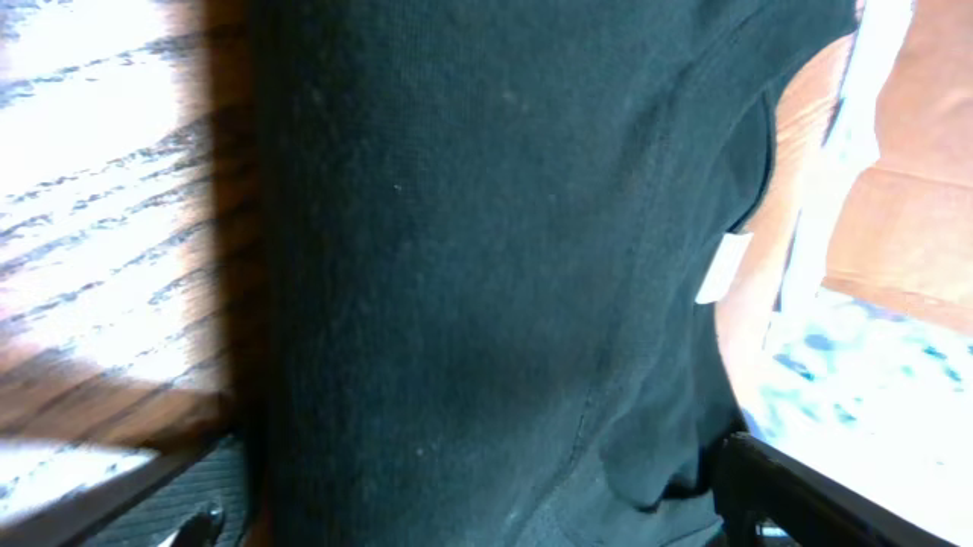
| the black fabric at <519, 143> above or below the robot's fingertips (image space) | above |
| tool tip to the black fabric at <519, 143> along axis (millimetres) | 27 |
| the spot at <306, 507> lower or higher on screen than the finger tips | lower |
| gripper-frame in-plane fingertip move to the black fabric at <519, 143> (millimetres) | right: 7, up: 53 |
